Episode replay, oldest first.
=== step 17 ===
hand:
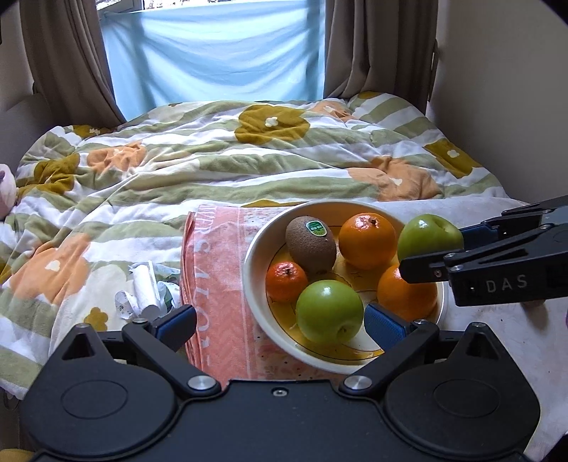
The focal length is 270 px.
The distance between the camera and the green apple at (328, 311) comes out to 17.9 cm.
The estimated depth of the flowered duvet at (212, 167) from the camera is 72.3 cm.
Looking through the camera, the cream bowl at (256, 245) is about 25.9 cm away.
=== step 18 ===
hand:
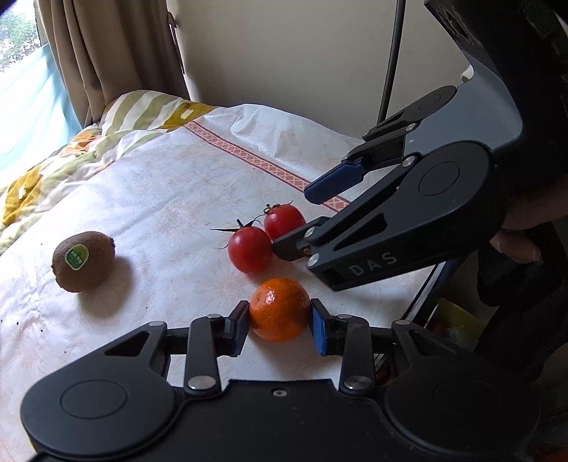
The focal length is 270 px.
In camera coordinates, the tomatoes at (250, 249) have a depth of 17.9 cm.
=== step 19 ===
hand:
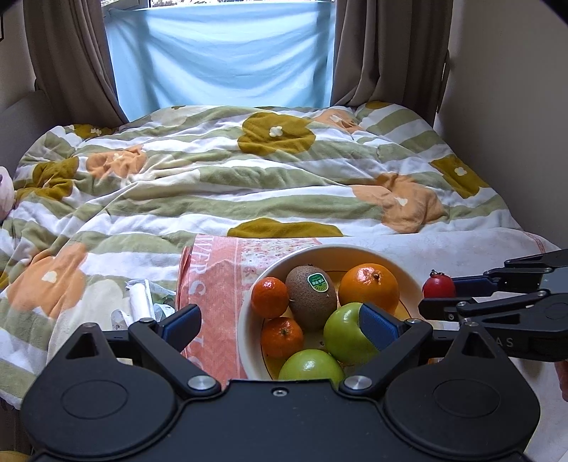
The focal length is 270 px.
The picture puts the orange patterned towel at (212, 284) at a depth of 29.1 cm.
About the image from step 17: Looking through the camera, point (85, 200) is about 66.2 cm away.
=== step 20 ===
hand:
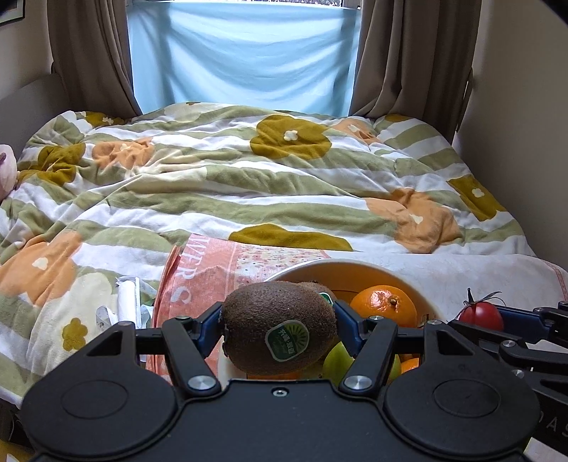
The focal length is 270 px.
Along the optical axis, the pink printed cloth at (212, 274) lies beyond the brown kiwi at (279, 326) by 15.2 cm.
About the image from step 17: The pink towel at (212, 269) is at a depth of 28.0 cm.
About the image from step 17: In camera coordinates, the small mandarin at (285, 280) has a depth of 23.0 cm.
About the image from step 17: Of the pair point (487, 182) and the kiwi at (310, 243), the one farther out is point (487, 182).
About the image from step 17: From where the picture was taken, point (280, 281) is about 23.1 cm away.
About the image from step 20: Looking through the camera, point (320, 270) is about 23.9 cm away.
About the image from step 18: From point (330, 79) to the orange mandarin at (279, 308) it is 77.9 cm.
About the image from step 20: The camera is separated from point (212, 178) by 67.2 cm.
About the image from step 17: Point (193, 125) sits 94.1 cm from the camera.
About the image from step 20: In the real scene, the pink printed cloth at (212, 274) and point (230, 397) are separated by 21.5 cm, point to point.
